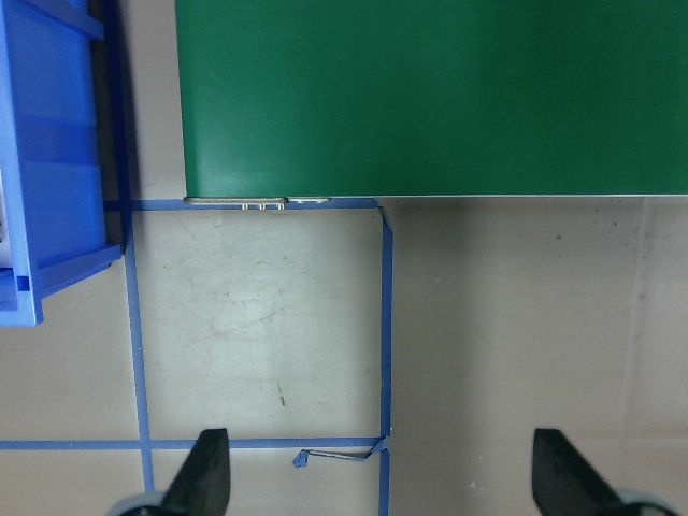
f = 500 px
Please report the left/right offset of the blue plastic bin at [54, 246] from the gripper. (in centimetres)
left: 22.9
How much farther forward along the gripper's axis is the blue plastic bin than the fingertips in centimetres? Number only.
21.3
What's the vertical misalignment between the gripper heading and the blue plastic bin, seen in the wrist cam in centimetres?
up: 4.5
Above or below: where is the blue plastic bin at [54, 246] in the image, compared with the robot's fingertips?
above
